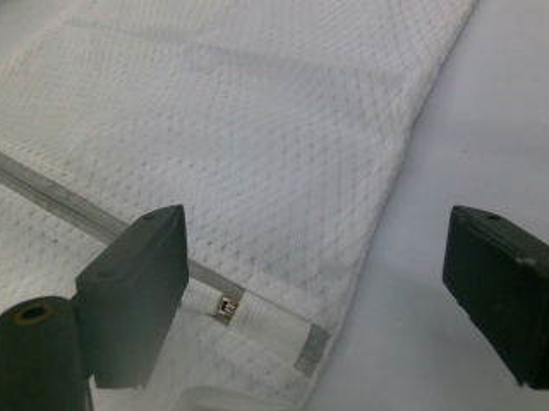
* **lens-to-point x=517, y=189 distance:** 14 cm
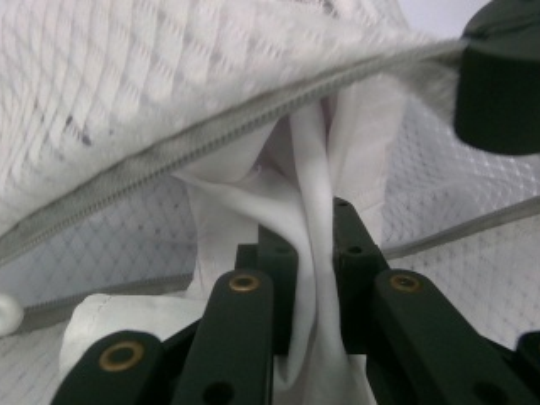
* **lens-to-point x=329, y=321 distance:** 8 cm
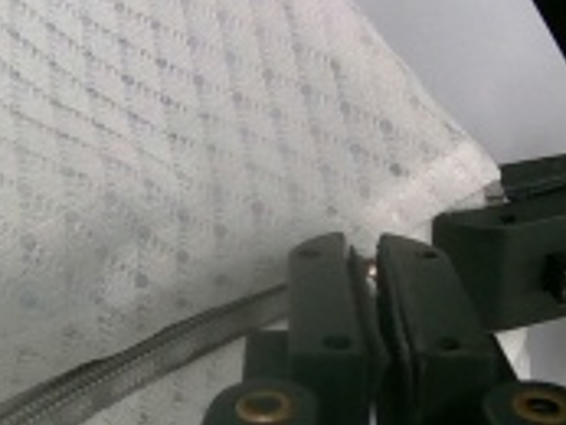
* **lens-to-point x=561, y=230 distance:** 14 cm
